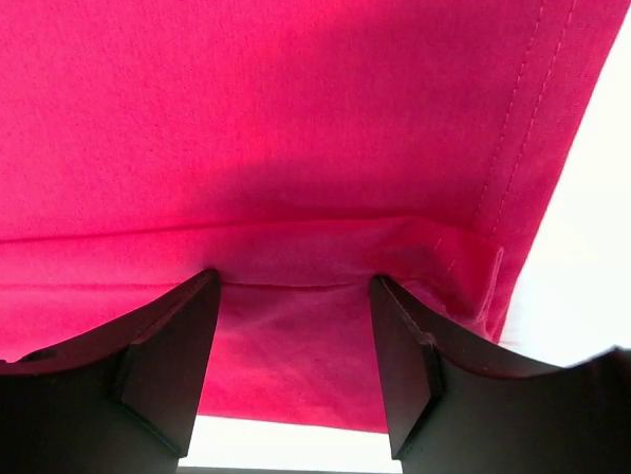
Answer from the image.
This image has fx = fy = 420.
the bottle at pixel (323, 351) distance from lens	Not in frame.
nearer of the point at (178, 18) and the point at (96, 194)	The point at (178, 18).
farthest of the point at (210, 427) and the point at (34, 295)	The point at (210, 427).
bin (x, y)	Not in this picture.
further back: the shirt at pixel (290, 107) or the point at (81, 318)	The point at (81, 318).
